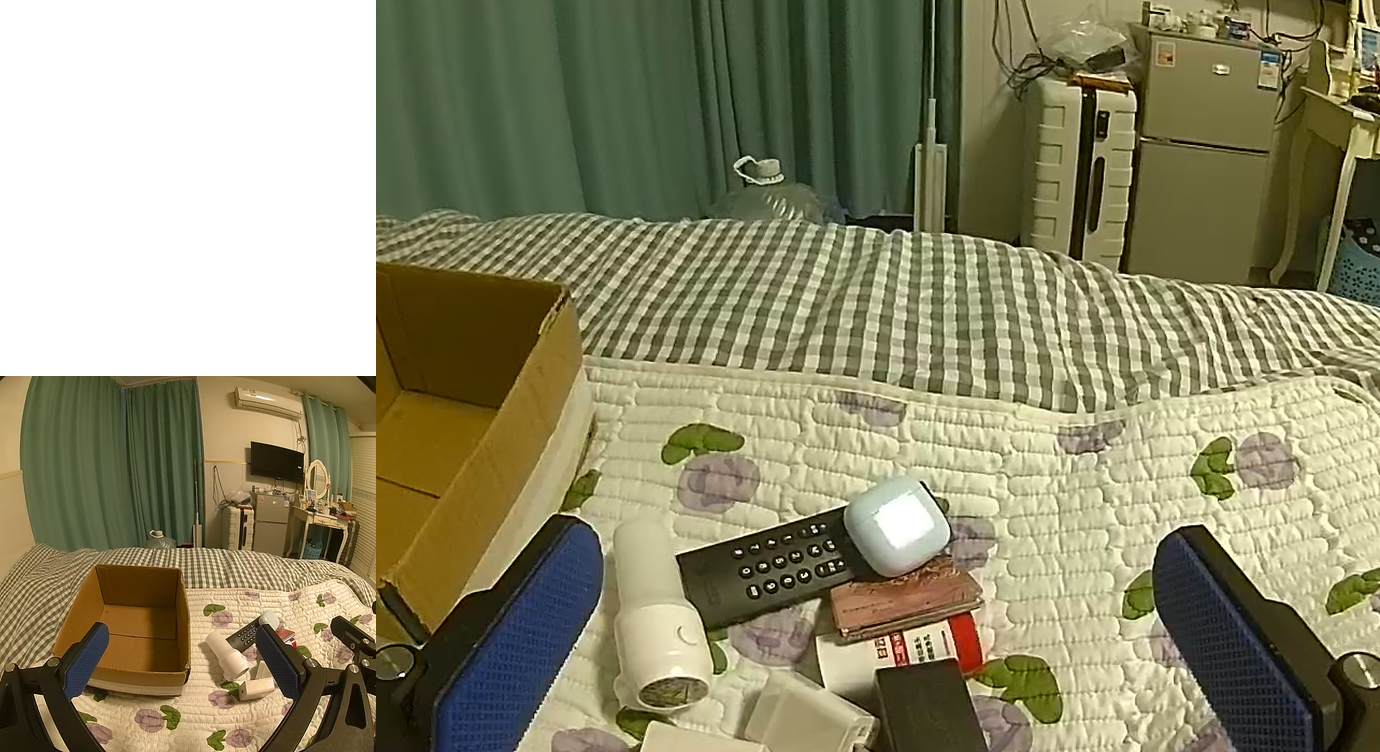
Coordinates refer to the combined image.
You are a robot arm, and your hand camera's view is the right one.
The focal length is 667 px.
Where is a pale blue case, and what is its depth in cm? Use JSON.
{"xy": [898, 525], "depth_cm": 33.1}
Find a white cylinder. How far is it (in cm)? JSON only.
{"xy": [659, 613], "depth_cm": 26.8}
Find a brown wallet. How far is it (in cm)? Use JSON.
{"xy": [909, 598], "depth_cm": 29.8}
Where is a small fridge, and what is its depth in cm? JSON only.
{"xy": [1204, 149], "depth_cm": 163.0}
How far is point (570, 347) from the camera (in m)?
0.35
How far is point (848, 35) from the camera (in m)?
2.05
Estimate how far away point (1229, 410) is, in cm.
38.4
